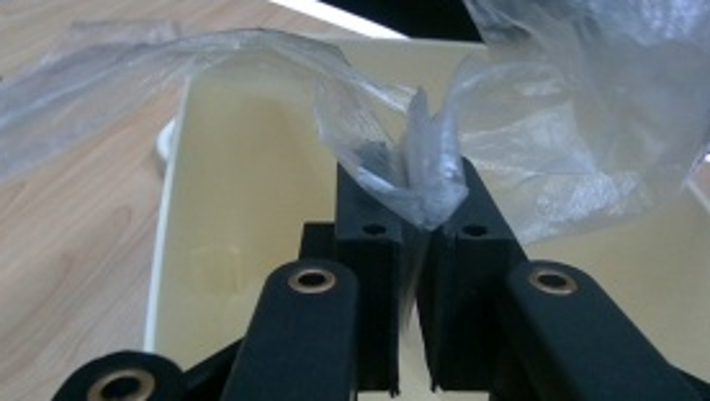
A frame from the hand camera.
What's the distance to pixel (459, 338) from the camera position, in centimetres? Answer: Approximately 8 centimetres
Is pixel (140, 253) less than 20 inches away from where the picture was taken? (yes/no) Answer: Yes
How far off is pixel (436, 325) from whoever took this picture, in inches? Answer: Approximately 3 inches
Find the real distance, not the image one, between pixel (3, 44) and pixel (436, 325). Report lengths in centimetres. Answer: Approximately 46 centimetres
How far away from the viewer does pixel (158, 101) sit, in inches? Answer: Approximately 16 inches
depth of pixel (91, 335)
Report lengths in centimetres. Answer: Approximately 27 centimetres
